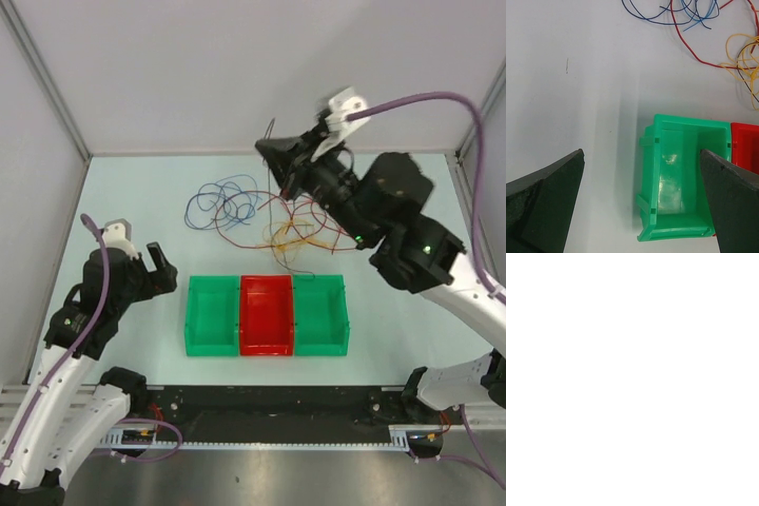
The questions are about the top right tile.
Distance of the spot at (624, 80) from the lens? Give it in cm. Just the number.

34.7

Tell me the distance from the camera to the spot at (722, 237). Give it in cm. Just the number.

10.5

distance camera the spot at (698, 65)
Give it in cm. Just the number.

38.4

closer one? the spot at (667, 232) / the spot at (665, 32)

spot at (667, 232)

